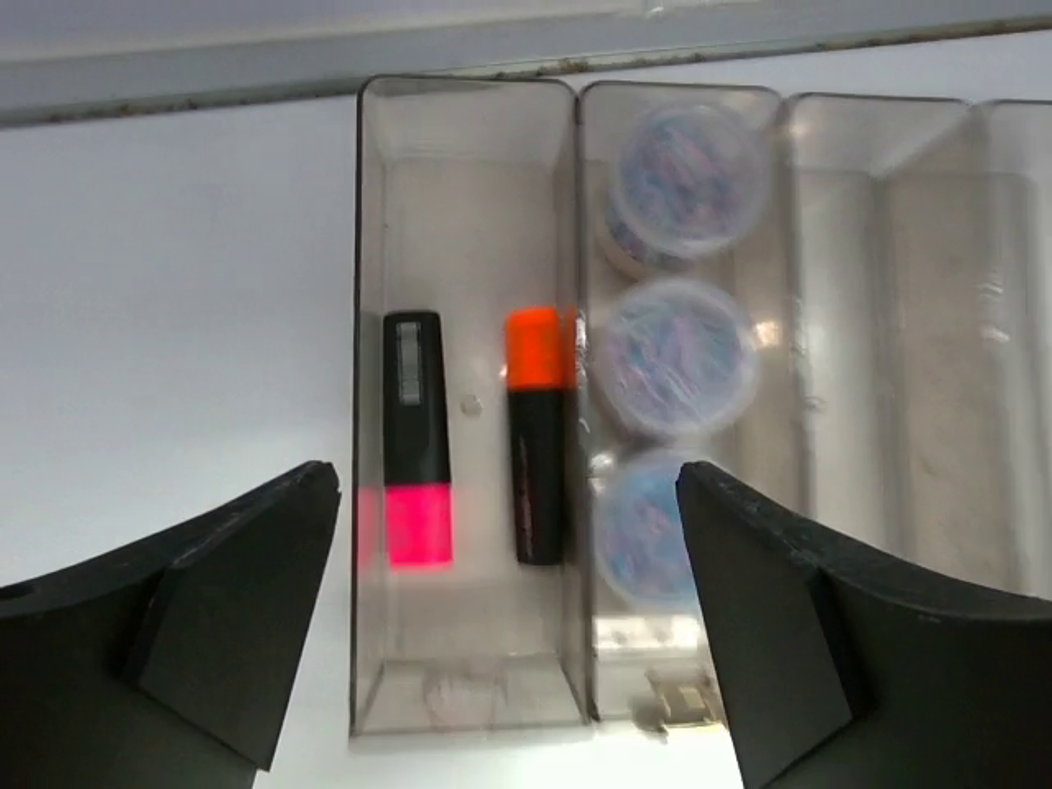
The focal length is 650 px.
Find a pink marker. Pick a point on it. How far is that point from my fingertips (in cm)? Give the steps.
Where the fingertips would meet: at (505, 474), depth ≈ 14.9 cm
Pink marker: at (418, 480), depth ≈ 25.4 cm
Ahead = object depth - fingertip depth = 25.4 - 14.9 = 10.5 cm
Right of the fingertips ≈ -3.8 cm
Down from the fingertips ≈ 1.4 cm
Total distance = √(ahead² + right² + down²) = √(10.5² + (-3.8)² + 1.4²) = 11.3 cm
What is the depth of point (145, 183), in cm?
27.1
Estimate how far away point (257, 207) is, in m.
0.27
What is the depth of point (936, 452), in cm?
29.1
